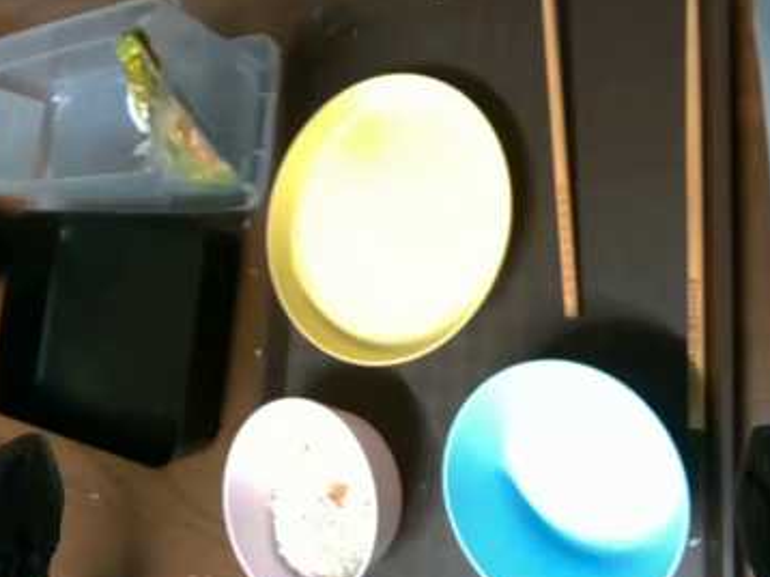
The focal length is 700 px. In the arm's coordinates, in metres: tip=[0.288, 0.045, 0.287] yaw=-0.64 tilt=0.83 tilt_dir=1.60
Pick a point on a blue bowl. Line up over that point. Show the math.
Blue bowl: at (566, 479)
Where the gripper would land: (727, 407)
Gap right in the picture ~ -0.082 m
Gap up in the picture ~ -0.040 m
Picture right, in the arm's axes = (cos(yaw), sin(yaw)) = (cos(-0.64), sin(-0.64)) = (0.802, -0.597)
Picture up, in the arm's axes = (-sin(yaw), cos(yaw)) = (0.597, 0.802)
Move = gap right * picture right + gap up * picture up = -0.082 * (0.802, -0.597) + (-0.040) * (0.597, 0.802) = (-0.090, 0.017) m
Target = tip + move = (0.288, 0.045) + (-0.090, 0.017) = (0.198, 0.062) m
Distance to move = sqrt((-0.090)**2 + 0.017**2) = 0.092 m
Lined up before the move (within 0.02 m)? 0.092 >= 0.02, so no
